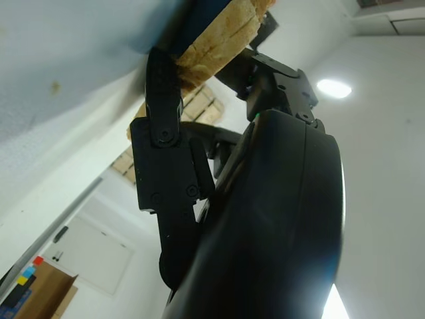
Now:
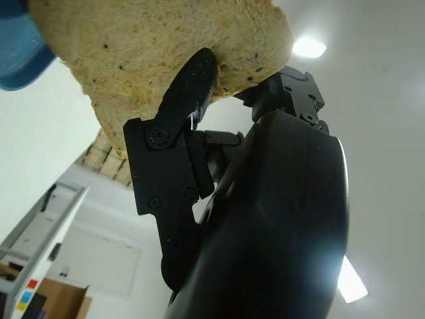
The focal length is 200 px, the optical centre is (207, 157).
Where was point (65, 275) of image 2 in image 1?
[57, 259]
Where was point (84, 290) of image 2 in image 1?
[73, 278]
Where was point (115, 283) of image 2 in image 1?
[103, 278]
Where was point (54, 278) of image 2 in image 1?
[47, 260]
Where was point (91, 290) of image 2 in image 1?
[79, 280]
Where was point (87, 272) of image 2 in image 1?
[79, 261]
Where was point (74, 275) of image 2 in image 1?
[66, 261]
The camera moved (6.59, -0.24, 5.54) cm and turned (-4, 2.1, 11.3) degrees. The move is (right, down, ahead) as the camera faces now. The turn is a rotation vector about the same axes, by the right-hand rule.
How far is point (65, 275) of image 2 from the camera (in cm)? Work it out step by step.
Match in image 1: (57, 259)
Lens distortion: small
Without the rotation = (57, 259) rotated by (4, -2.1, -11.3) degrees = (73, 272)
Shift in x = 73 − 65 = 8 px, too small to triangulate
Depth by eye ≈ 227.1 cm
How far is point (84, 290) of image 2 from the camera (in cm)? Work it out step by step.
Match in image 1: (73, 278)
Lens distortion: small
Without the rotation = (73, 278) rotated by (4, -2.1, -11.3) degrees = (93, 286)
Shift in x = 93 − 84 = 9 px, too small to triangulate
Depth by eye ≈ 225.2 cm
